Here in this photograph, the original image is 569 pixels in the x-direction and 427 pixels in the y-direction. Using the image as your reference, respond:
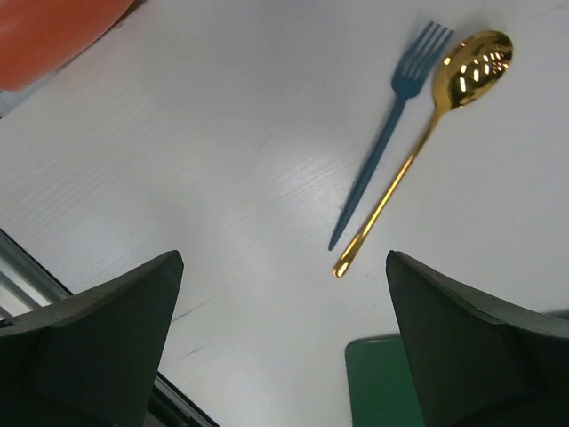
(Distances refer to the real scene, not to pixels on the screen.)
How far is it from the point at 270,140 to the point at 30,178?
18.5 centimetres

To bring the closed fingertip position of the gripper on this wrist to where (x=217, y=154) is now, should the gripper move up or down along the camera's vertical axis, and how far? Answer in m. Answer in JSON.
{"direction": "up", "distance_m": 0.065}

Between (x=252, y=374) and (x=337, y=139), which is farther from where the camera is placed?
(x=252, y=374)

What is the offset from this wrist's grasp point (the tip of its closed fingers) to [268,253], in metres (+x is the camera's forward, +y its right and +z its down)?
(0.141, -0.013, 0.011)

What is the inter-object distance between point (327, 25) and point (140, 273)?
0.634ft

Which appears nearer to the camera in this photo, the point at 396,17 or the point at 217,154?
the point at 396,17

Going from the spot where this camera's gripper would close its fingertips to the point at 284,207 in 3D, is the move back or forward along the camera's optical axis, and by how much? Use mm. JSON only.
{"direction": "forward", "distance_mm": 124}

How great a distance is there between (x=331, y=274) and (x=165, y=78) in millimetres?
197

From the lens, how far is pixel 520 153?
0.255 m

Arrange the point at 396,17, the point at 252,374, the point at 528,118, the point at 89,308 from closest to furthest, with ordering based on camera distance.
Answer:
the point at 89,308, the point at 396,17, the point at 528,118, the point at 252,374

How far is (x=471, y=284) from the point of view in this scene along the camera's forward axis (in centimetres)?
30.3

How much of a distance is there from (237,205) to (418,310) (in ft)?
0.600

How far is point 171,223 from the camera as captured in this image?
27.9 cm

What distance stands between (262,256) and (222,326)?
0.279 ft

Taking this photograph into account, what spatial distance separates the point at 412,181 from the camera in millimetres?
265

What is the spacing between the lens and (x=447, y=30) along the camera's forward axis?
0.223 metres

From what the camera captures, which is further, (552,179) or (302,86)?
(552,179)

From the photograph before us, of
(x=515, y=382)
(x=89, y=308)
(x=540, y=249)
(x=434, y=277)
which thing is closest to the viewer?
(x=515, y=382)

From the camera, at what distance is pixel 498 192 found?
10.56 inches

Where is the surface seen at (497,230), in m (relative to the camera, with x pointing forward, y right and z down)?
(0.282, 0.172, 0.009)

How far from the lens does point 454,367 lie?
0.090 metres

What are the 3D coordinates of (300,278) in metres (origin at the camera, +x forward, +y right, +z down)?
(0.301, 0.012, 0.051)

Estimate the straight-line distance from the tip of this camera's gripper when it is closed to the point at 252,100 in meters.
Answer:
0.137

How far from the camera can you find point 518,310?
0.280 feet

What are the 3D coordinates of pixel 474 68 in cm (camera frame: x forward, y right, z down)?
(21.9, 11.9, -9.6)

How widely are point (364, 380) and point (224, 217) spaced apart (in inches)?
8.67

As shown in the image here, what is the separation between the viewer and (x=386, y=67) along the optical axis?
232 millimetres
